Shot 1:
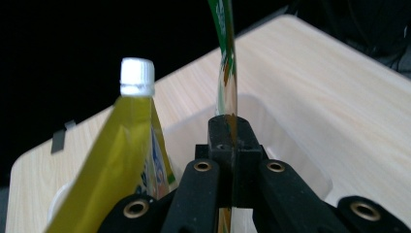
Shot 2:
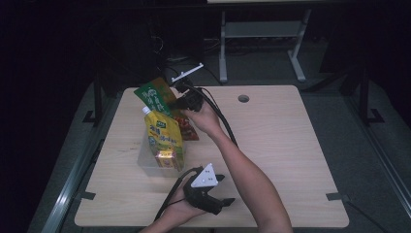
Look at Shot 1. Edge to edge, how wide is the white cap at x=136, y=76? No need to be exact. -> about 2 centimetres
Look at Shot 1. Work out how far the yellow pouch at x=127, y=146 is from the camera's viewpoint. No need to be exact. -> about 11 centimetres
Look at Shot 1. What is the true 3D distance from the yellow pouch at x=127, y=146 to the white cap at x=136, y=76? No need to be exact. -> about 4 centimetres
